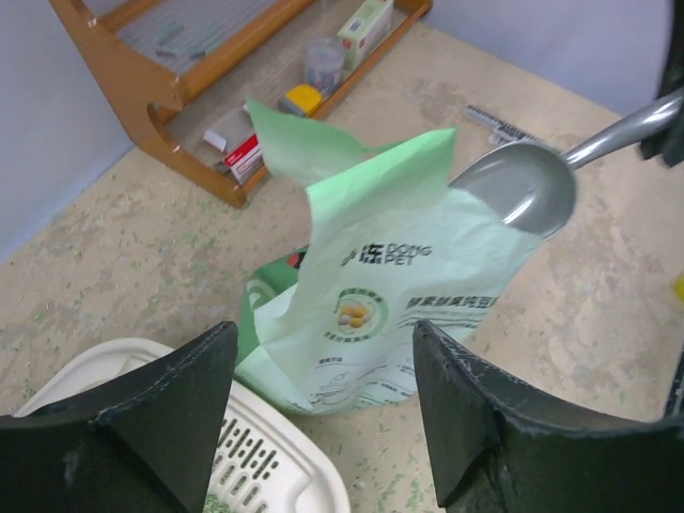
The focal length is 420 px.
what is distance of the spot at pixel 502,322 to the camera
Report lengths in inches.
Approximately 19 in
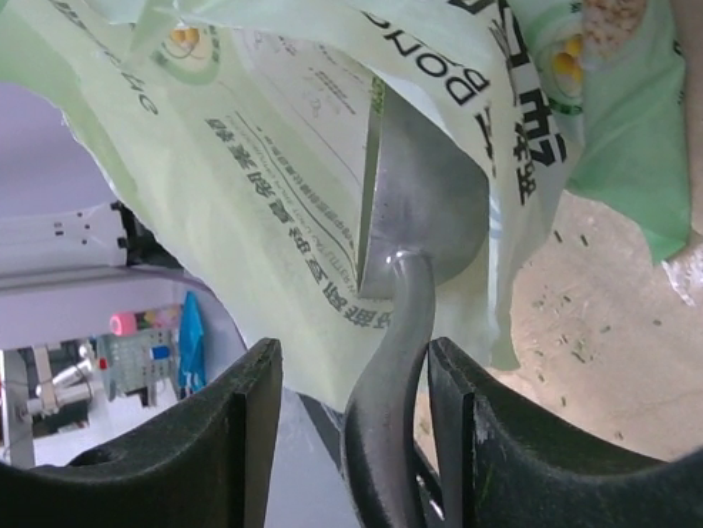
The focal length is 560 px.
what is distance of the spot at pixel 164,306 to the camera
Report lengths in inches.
Approximately 43 in
